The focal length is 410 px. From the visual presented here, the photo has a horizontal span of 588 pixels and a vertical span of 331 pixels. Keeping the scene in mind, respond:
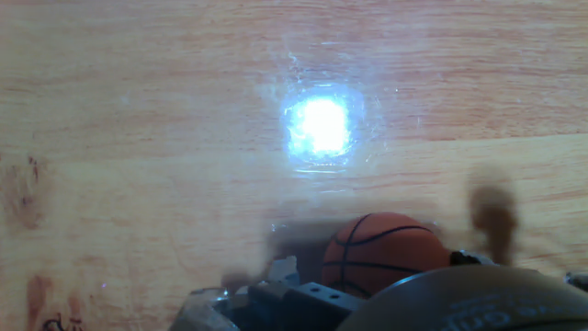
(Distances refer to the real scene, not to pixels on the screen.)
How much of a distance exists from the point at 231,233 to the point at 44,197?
0.350 feet

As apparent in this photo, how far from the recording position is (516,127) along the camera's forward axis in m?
0.230

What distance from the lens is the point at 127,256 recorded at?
23.3 cm

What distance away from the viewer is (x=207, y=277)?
232mm

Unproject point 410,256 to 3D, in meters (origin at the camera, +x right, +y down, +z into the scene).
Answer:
(0.048, 0.038, 0.181)

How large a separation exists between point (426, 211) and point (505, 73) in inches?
3.48

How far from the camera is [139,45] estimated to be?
236 millimetres

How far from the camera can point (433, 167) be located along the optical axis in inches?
9.08

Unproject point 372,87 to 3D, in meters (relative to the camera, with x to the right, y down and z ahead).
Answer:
(0.041, -0.045, 0.232)

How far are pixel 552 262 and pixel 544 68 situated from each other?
0.350ft

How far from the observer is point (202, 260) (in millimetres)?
232

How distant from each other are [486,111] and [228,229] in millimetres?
157

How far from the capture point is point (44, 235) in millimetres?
234

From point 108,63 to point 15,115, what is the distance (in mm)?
61

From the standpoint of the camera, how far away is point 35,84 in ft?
0.774

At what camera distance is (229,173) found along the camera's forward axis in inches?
9.17

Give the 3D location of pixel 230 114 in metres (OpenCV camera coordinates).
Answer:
(-0.039, -0.030, 0.234)

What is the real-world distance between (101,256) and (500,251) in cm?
22.1
